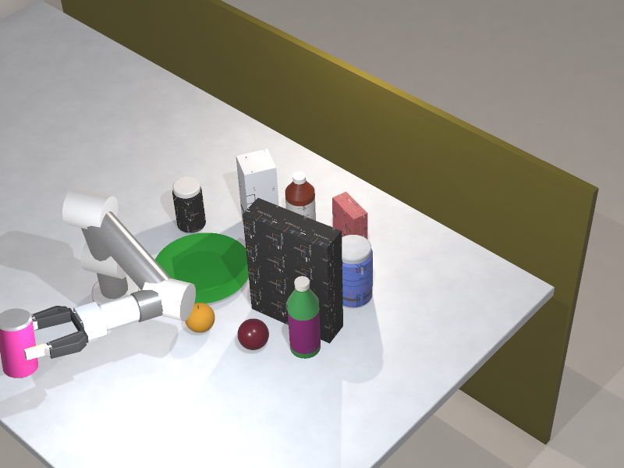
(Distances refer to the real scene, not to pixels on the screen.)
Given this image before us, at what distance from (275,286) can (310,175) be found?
1.626 ft

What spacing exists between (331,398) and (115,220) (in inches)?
22.18

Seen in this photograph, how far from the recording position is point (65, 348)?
2111mm

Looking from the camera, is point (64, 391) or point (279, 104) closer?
point (64, 391)

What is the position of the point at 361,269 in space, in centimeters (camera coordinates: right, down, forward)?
(10.4, 7.5, 239.0)

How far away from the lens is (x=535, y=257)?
2.622 m

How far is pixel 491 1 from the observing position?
14.919 ft

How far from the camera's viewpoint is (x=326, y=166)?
2.819 m

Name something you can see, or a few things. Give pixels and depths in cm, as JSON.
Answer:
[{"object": "jar", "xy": [356, 271], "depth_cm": 238.9}, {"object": "ball", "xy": [253, 334], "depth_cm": 235.1}]

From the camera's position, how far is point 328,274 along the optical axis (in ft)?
7.416

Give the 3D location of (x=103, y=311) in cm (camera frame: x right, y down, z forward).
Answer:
(-40.1, 14.9, 217.7)

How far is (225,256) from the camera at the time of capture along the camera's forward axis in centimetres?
259.5

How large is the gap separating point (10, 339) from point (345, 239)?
73.3 cm

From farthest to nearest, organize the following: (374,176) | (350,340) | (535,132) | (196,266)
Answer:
(535,132) → (374,176) → (196,266) → (350,340)

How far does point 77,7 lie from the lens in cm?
345.9

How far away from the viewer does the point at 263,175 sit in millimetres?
2520

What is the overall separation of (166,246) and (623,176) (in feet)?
5.919

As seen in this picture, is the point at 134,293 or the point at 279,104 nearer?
the point at 134,293
